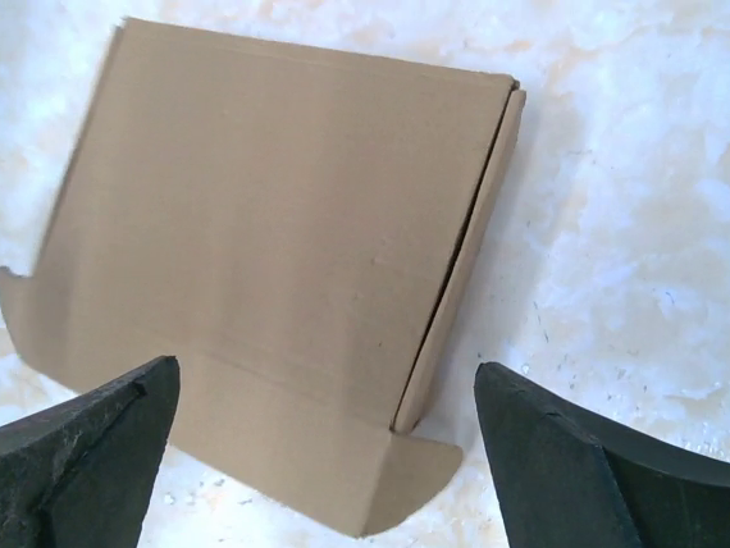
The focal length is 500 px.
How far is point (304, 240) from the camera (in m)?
0.266
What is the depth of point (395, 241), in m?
0.250
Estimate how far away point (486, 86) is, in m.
0.244
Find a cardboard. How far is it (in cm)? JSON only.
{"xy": [273, 211], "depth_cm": 27.3}
